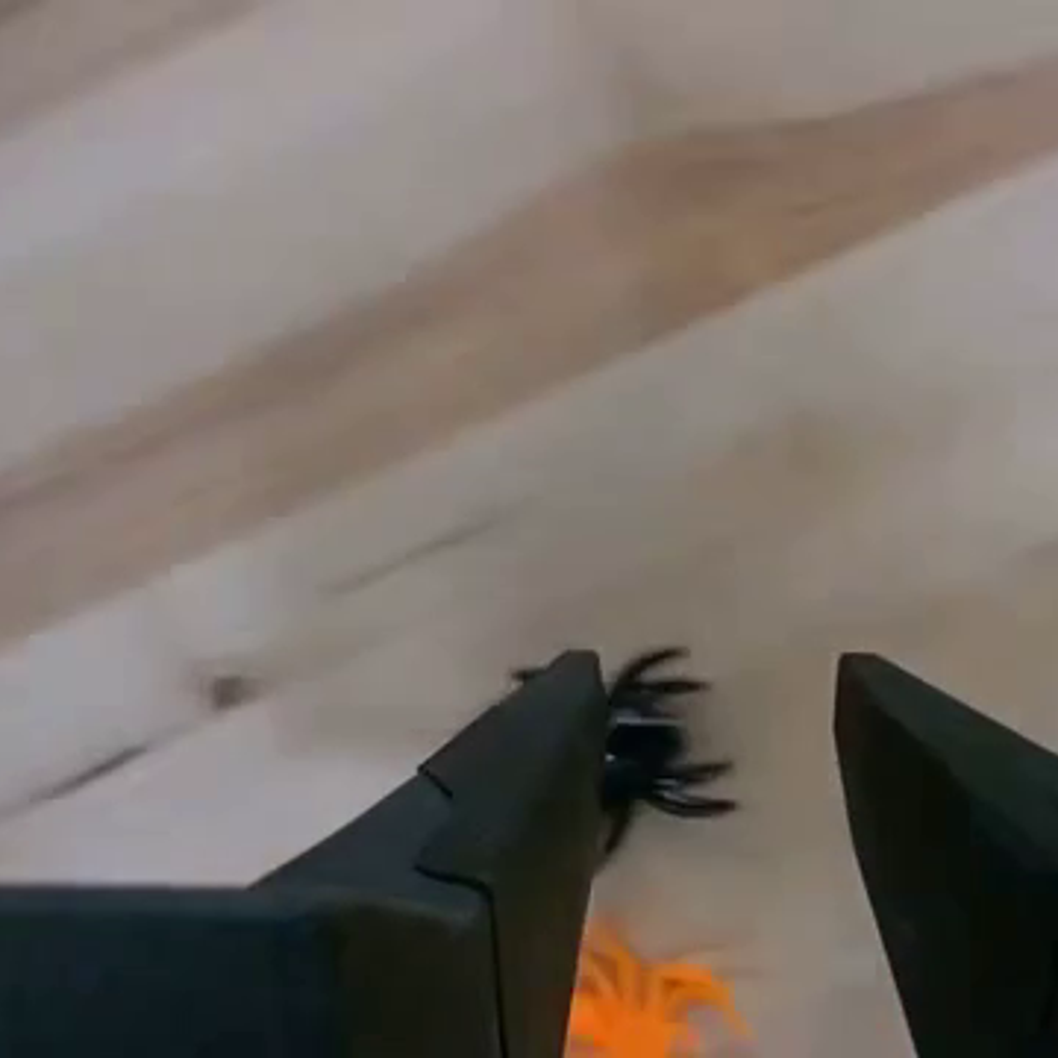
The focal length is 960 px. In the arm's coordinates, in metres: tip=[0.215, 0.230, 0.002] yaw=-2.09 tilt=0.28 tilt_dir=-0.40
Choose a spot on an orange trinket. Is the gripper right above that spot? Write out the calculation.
Orange trinket: pixel (642, 994)
Spot straight below the gripper: (730, 681)
Offset right in the image ≈ -0.012 m
Offset up in the image ≈ -0.042 m
Image right, in the arm's axes = (cos(yaw), sin(yaw)) = (cos(-2.09), sin(-2.09)) = (-0.496, -0.868)
Image up, in the arm's axes = (-sin(yaw), cos(yaw)) = (0.868, -0.496)
Move = offset right · image right + offset up · image up = -0.012 · (-0.496, -0.868) + (-0.042) · (0.868, -0.496) = (-0.031, 0.031) m
New position = tip + move = (0.215, 0.230) + (-0.031, 0.031) = (0.184, 0.261) m
Distance to move = √((-0.031)² + 0.031²) = 0.044 m
Lined up (within 0.02 m)? 0.044 ≥ 0.02, so no
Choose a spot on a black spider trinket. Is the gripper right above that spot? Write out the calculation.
Black spider trinket: pixel (636, 739)
Spot straight below the gripper: (730, 681)
Offset right in the image ≈ -0.012 m
Offset up in the image ≈ -0.008 m
Image right, in the arm's axes = (cos(yaw), sin(yaw)) = (cos(-2.09), sin(-2.09)) = (-0.496, -0.868)
Image up, in the arm's axes = (-sin(yaw), cos(yaw)) = (0.868, -0.496)
Move = offset right · image right + offset up · image up = -0.012 · (-0.496, -0.868) + (-0.008) · (0.868, -0.496) = (-0.001, 0.014) m
New position = tip + move = (0.215, 0.230) + (-0.001, 0.014) = (0.214, 0.244) m
Distance to move = √((-0.001)² + 0.014²) = 0.014 m
Lined up (within 0.02 m)? 0.014 < 0.02, so yes
